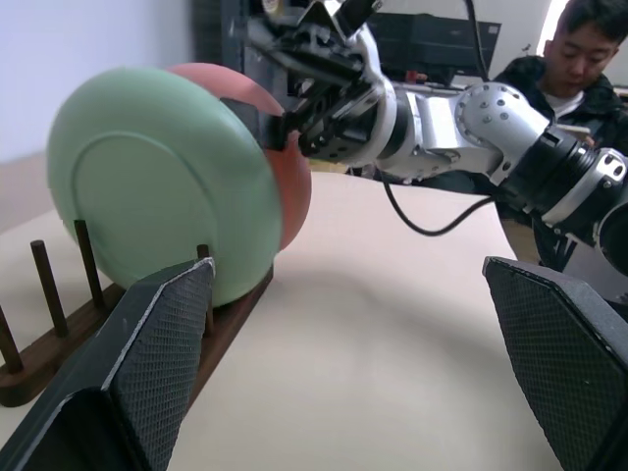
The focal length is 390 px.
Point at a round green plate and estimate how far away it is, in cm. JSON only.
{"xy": [153, 162], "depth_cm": 24.7}
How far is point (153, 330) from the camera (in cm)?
6.9
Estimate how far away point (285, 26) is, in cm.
22.2
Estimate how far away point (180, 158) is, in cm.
24.0
